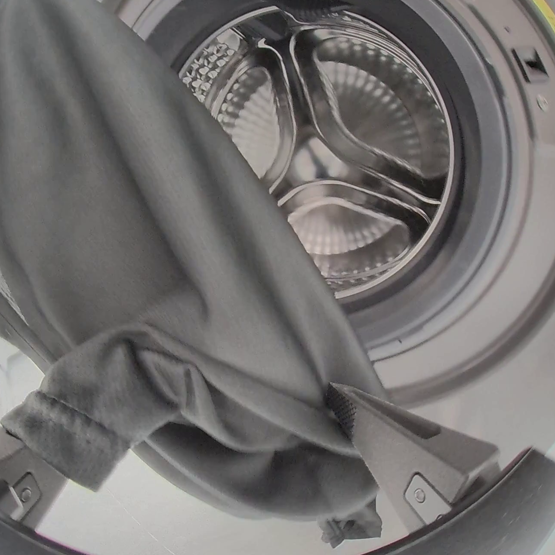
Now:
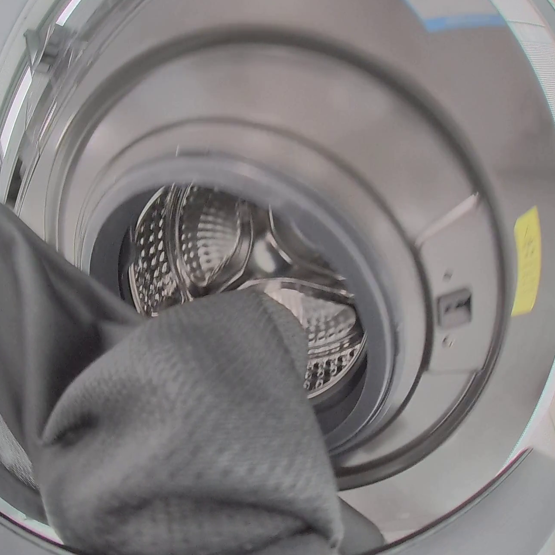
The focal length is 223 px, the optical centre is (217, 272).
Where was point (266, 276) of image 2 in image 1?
[309, 182]
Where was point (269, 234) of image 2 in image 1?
[313, 138]
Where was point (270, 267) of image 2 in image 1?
[312, 177]
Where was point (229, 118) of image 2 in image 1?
out of view
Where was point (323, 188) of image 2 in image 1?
out of view
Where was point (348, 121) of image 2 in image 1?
out of view
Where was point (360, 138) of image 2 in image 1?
out of view
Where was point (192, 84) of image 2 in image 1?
out of view
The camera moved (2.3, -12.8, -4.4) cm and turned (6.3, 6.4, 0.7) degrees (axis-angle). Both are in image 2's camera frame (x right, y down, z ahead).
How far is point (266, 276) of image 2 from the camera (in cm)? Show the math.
Same point in image 1: (309, 182)
Lens distortion: too large to triangulate
Depth ≈ 45.2 cm
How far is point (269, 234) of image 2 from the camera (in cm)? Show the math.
Same point in image 1: (313, 138)
Lens distortion: too large to triangulate
Depth ≈ 41.6 cm
